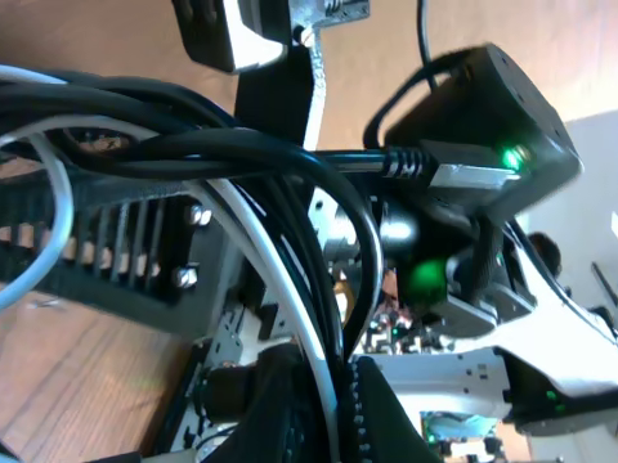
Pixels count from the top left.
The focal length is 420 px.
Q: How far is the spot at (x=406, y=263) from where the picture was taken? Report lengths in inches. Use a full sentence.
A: In camera coordinates, the spot at (x=406, y=263) has a depth of 8.7 in.
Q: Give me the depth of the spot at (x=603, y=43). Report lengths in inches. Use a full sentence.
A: Along the camera's viewing axis, the spot at (x=603, y=43) is 28.9 in out.
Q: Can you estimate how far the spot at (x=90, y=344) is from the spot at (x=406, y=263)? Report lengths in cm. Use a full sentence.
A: From the spot at (x=406, y=263) to the spot at (x=90, y=344) it is 32.0 cm.
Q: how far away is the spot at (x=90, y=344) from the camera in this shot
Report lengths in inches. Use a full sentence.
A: Seen from the camera, the spot at (x=90, y=344) lies at a depth of 15.5 in.
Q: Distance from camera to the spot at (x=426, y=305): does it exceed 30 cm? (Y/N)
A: N
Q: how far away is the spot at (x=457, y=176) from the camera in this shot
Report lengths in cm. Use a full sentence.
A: Seen from the camera, the spot at (x=457, y=176) lies at a depth of 16.3 cm.
